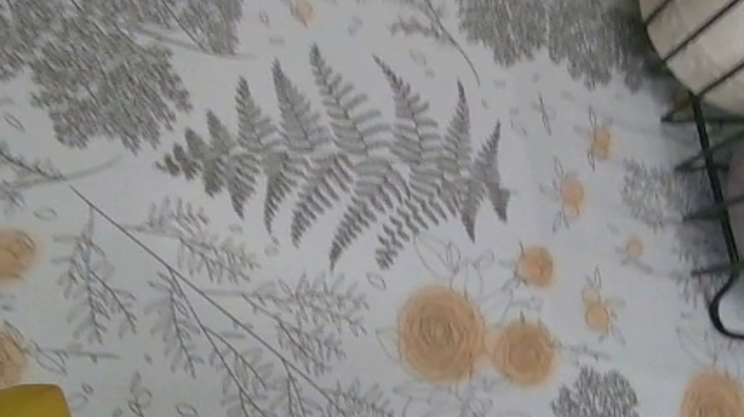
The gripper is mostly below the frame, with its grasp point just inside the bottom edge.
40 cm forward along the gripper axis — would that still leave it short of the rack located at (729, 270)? no
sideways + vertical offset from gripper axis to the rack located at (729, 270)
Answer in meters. The alignment correction needed for the rack located at (729, 270) in gripper coordinates is 0.165 m right and 0.123 m down.
